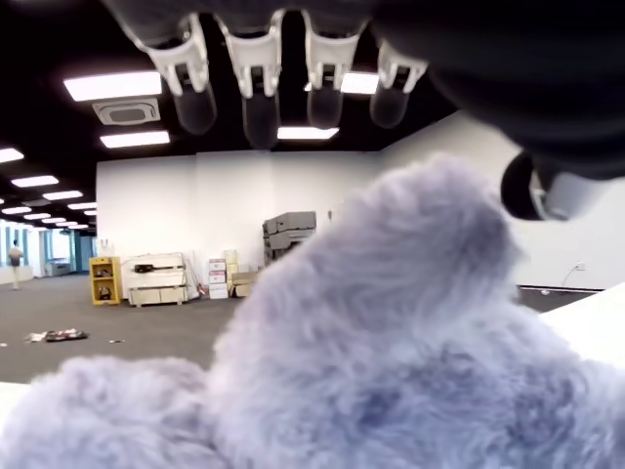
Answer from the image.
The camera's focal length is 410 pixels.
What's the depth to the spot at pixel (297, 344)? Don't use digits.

three inches

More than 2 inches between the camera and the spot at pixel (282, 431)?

yes

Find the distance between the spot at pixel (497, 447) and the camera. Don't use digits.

three inches

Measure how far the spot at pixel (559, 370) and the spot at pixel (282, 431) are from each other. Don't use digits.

three inches

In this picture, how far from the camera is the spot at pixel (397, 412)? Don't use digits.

three inches

